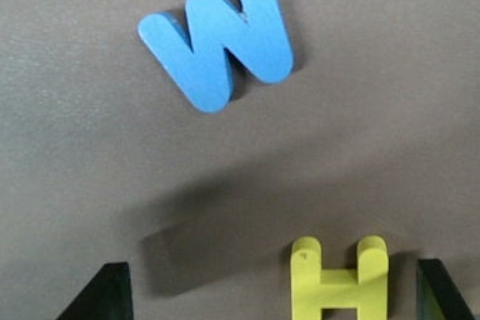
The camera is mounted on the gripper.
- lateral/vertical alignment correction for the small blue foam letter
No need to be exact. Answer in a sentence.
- To aim the arm at the small blue foam letter, jog it 0 inches to the left and 3 inches up.
